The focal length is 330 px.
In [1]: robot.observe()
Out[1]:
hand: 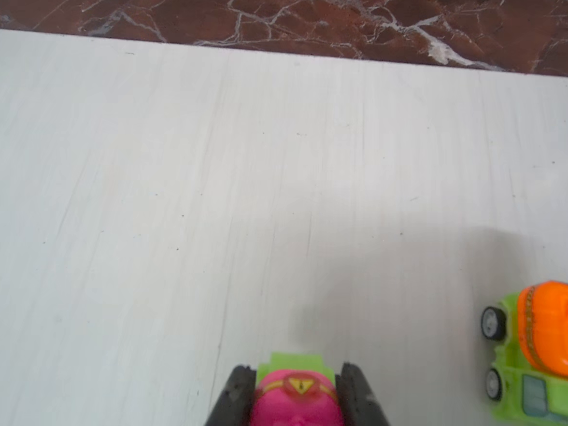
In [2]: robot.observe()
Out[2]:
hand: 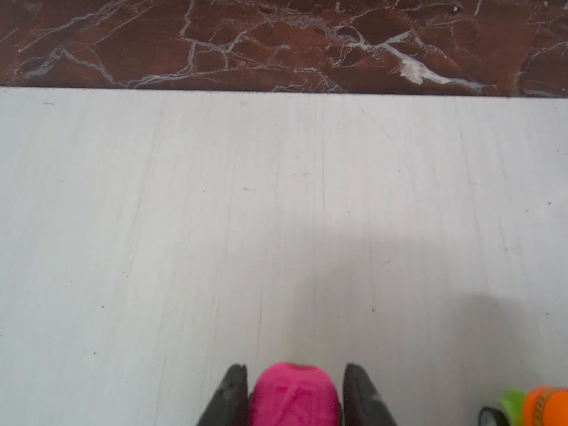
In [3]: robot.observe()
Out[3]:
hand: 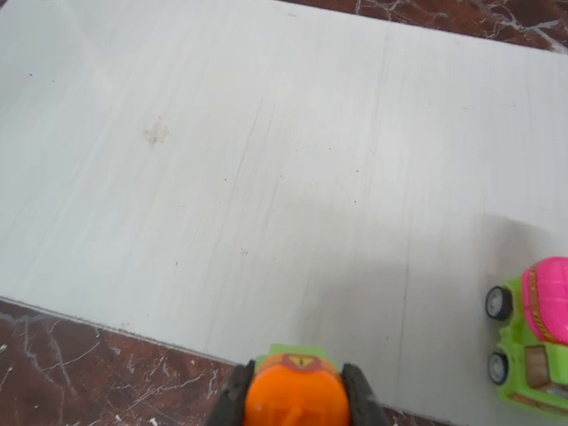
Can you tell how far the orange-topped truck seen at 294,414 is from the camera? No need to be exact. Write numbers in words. Eight centimetres.
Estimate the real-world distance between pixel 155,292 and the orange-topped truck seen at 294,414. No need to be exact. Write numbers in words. Nine centimetres.
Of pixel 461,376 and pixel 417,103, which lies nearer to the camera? Pixel 461,376.
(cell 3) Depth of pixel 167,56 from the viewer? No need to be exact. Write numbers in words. Nineteen centimetres.
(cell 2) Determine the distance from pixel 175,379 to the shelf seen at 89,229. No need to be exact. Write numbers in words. Seven centimetres.
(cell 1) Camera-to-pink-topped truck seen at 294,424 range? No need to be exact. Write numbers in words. Seven centimetres.
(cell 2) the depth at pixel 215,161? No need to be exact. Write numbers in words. Sixteen centimetres.
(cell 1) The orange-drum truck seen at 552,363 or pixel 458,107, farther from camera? Pixel 458,107.
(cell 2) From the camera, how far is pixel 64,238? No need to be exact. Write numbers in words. Fifteen centimetres.
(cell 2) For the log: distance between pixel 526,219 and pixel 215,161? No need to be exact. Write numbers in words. Fourteen centimetres.
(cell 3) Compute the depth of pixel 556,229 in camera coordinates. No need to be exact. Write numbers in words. Sixteen centimetres.
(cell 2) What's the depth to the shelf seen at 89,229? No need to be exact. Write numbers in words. Fifteen centimetres.
